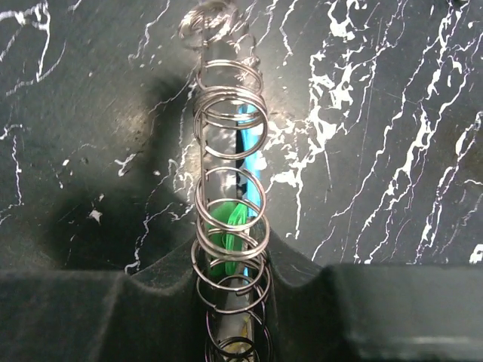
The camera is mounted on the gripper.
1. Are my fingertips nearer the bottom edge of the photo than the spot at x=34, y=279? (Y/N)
N
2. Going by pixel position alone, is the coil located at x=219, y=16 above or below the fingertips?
above
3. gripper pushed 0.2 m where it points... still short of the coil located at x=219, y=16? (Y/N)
N
